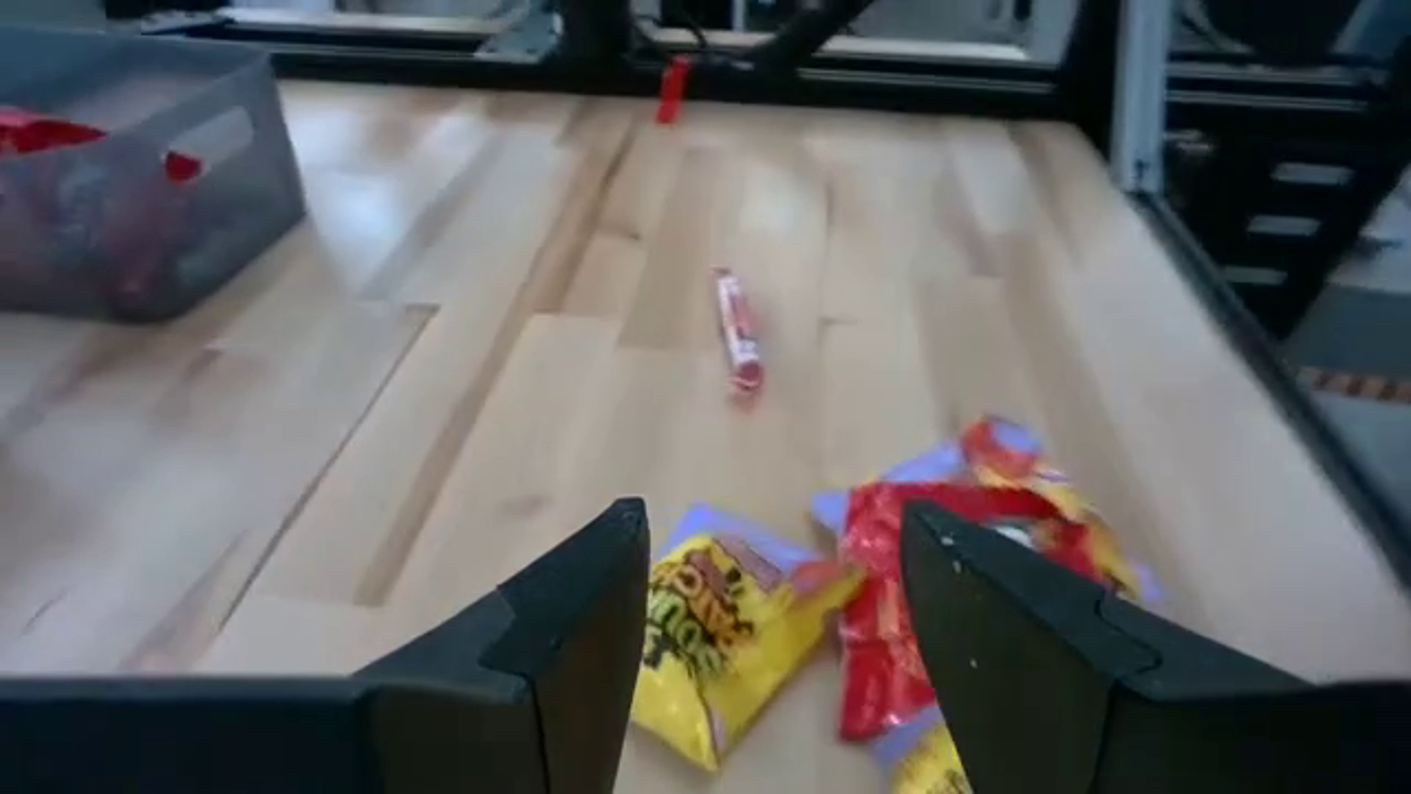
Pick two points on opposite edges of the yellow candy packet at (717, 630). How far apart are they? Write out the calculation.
Real size ≈ 6.4 cm
Edge pixels: (651, 731), (779, 538)
Size in the image = sqrt((779 - 651)^2 + (731 - 538)^2) = 232 px
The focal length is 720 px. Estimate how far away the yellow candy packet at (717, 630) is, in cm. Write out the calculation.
Depth = focal length * real size / size in the image = 720 * 6.4 / 232 = 19.9 cm
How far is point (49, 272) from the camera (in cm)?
30.0
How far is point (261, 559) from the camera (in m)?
0.226
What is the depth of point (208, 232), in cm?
32.5
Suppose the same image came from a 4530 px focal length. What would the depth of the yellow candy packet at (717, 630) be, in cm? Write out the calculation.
Depth = focal length * real size / size in the image = 4530 * 6.4 / 232 = 125.0 cm
